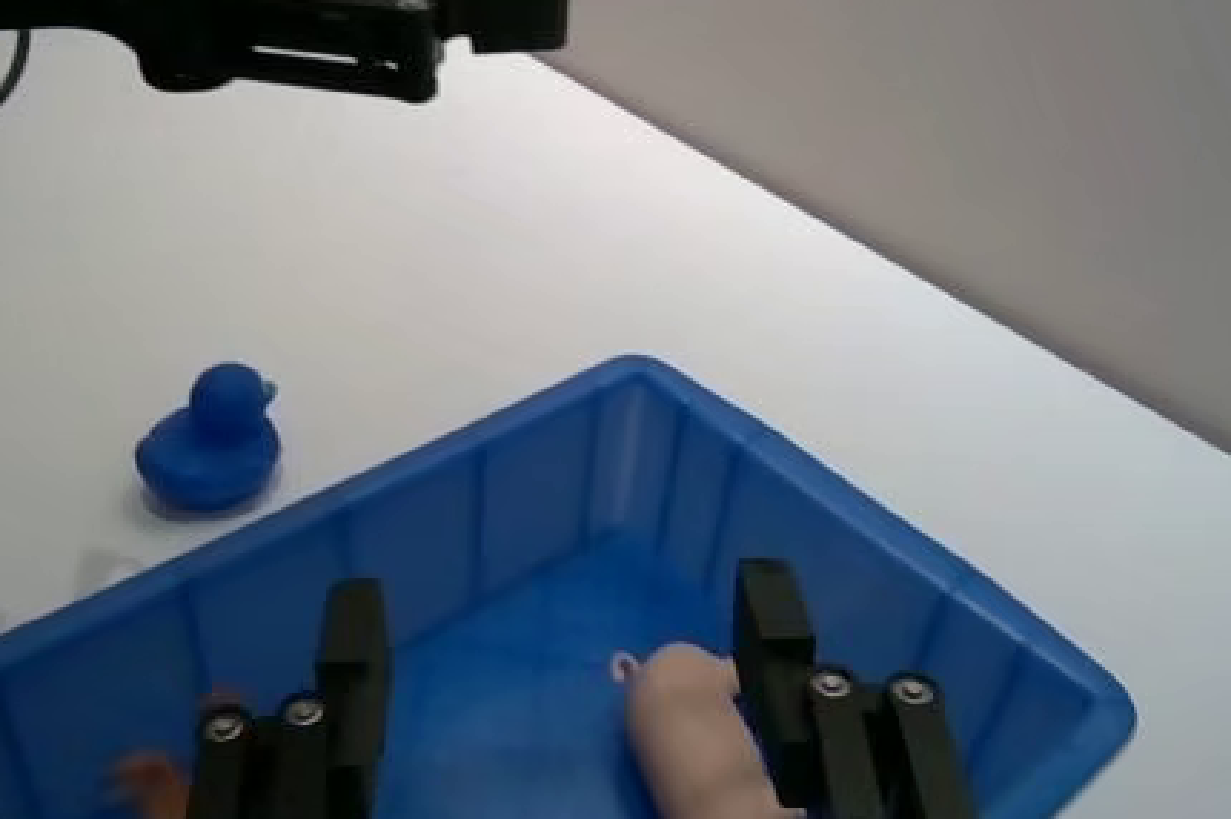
Q: I'm about to grab the small blue toy duck. How wide is it?
A: 58 mm
